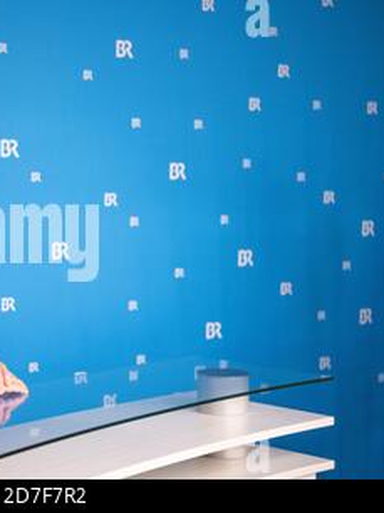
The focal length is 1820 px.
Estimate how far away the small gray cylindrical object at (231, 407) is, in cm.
331.7
